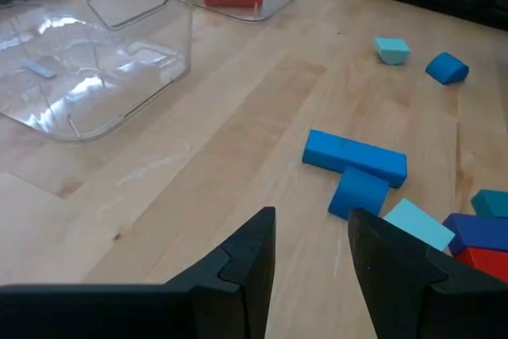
Prompt: Scanning the photo from its left edge to its right, does the centre come before or after the blue block seen at (334, 152)?
Response: Before.

Prompt: Using a camera frame where z increases straight out from the lens, is the z value of the light-blue cube seen at (391, 48) smaller than that of the teal block seen at (406, 215)?
Response: No.

Prompt: Imagine walking toward the camera from a point far beyond both objects along its line of sight. Which would you reach first, the light-blue cube seen at (391, 48) or the blue block seen at (334, 152)?
Response: The light-blue cube.

